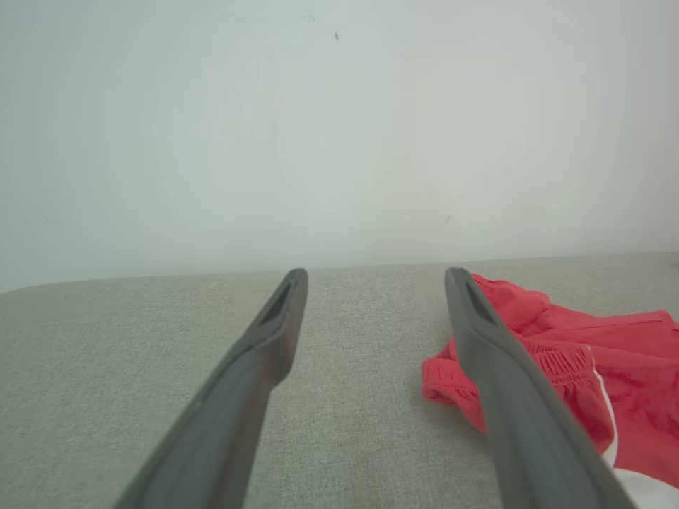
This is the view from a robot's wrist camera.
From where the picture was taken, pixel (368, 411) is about 0.224m away.
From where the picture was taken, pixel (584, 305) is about 0.329m away.
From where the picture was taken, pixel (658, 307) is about 0.327m away.
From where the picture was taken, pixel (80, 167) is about 0.474m away.
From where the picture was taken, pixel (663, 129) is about 0.523m away.
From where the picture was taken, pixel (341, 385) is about 0.243m away.
